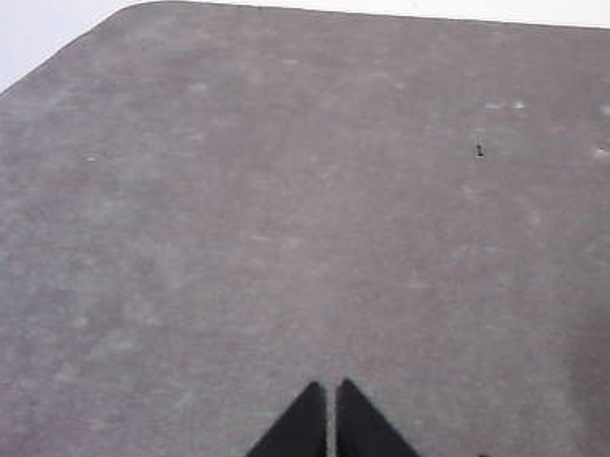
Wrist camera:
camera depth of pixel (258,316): 13.0 inches
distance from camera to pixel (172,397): 11.4 inches
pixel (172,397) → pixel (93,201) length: 6.5 inches
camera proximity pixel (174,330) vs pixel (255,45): pixel (174,330)
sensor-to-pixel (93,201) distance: 16.4 inches
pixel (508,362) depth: 12.0 inches
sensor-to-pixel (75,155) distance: 18.2 inches
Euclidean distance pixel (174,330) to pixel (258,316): 1.5 inches
